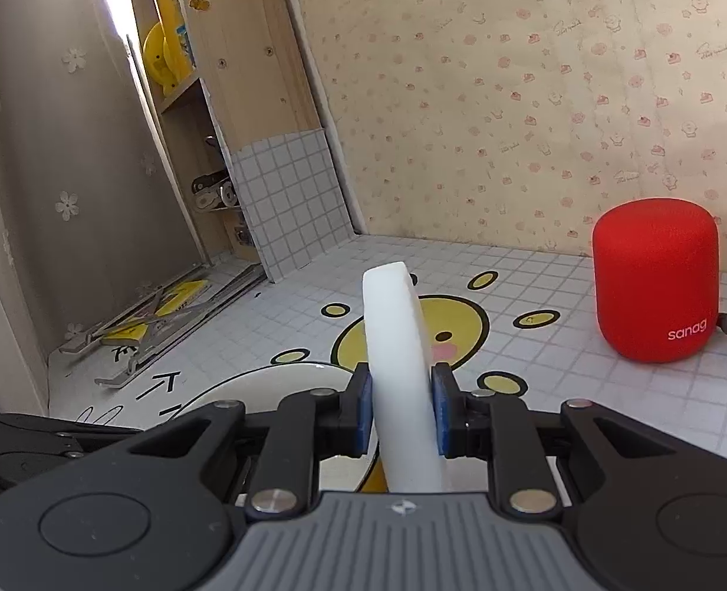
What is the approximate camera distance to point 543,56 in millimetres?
282

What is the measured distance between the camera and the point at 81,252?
1.744 ft

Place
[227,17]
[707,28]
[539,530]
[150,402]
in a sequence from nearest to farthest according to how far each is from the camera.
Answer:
[539,530]
[707,28]
[150,402]
[227,17]

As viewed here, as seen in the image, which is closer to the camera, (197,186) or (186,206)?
(197,186)

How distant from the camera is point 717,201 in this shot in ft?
0.785

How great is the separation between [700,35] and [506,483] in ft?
0.994

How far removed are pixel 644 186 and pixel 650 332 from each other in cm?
14.3

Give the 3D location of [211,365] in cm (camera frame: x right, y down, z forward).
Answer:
(-13.7, 6.4, 37.8)

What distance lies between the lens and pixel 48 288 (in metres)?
0.517

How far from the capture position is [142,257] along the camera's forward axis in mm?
606

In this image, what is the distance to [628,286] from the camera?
201 millimetres

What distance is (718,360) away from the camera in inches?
7.57

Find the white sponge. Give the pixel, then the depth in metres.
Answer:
(398, 355), 0.136 metres

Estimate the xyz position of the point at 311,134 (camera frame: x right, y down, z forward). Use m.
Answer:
(-0.066, -0.195, 0.514)

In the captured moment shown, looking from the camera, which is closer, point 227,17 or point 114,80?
point 227,17

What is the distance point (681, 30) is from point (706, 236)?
0.151 metres

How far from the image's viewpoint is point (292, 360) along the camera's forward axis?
1.141 feet

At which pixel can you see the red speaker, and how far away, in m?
[655,278], 0.187 m

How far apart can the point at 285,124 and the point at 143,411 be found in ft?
1.148
